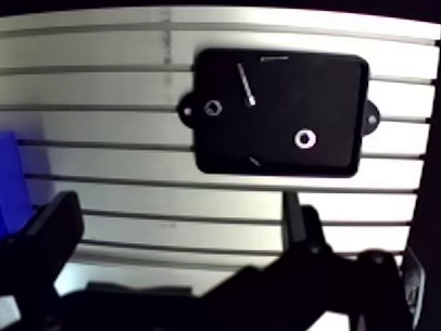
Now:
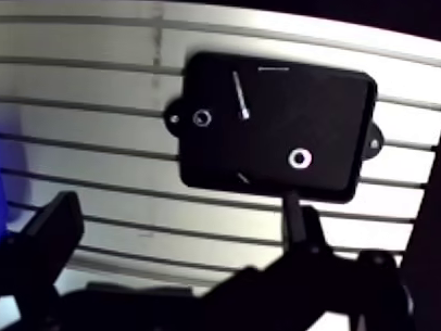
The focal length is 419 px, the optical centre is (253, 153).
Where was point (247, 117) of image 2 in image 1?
[253, 104]
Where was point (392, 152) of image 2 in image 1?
[389, 126]
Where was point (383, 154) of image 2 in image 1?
[381, 129]
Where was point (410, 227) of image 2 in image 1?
[413, 197]
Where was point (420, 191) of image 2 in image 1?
[420, 162]
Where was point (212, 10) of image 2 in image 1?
[215, 10]
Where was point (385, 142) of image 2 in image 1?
[381, 118]
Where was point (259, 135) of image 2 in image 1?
[265, 119]
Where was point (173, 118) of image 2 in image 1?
[186, 111]
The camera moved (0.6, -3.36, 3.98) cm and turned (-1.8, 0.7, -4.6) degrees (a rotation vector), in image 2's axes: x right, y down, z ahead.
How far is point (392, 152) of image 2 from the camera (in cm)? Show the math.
Same point in image 1: (389, 126)
Lens distortion: too large to triangulate
Depth ≈ 46.5 cm
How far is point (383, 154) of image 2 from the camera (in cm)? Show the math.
Same point in image 1: (381, 129)
Lens distortion: too large to triangulate
Depth ≈ 46.5 cm
